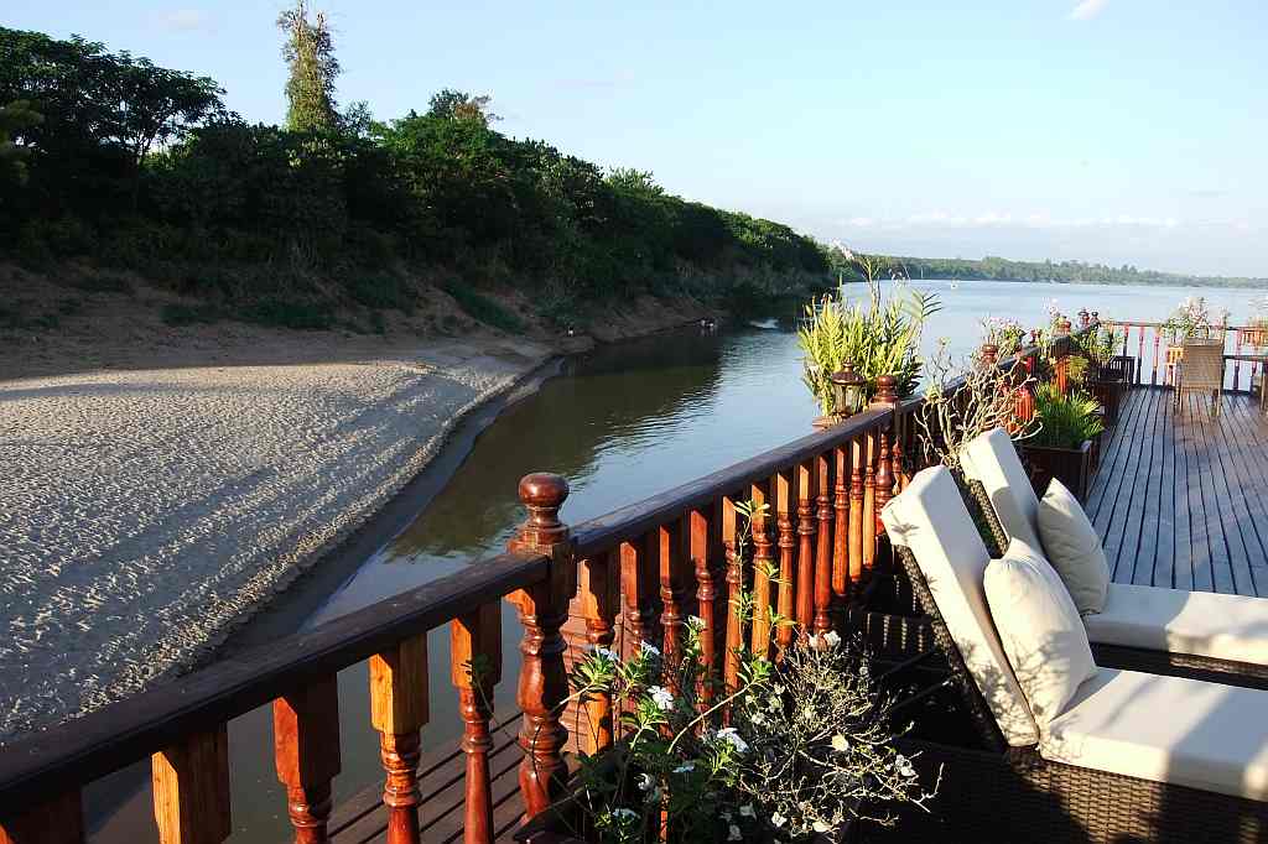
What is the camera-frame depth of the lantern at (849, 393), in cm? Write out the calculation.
Edge pixels: (844, 362), (851, 416)
Physical span parallel to the image plane ≈ 25.3 cm
Span in pixels = √((851 - 844)² + (416 - 362)²) = 54 px
Focal length ≈ 990 px
Distance = focal length × physical span / span in pixels = 990 × 25.3 / 54 = 463.8 cm
